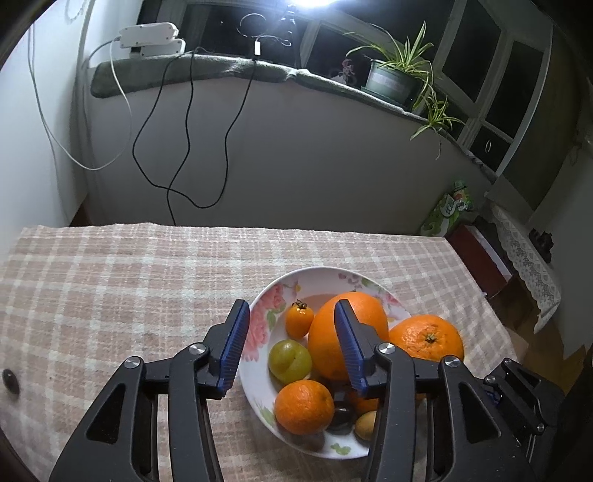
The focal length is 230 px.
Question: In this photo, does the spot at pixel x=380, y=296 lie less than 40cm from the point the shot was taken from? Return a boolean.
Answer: true

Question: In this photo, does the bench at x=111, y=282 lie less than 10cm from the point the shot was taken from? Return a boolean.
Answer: false

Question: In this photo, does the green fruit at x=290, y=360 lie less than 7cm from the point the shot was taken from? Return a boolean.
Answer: false

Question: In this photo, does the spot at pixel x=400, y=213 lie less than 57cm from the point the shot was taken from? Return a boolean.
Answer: false

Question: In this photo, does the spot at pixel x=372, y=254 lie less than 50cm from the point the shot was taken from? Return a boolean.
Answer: true

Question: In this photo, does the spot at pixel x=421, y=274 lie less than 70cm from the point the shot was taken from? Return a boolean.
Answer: true

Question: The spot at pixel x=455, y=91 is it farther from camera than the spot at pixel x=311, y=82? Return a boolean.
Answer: true

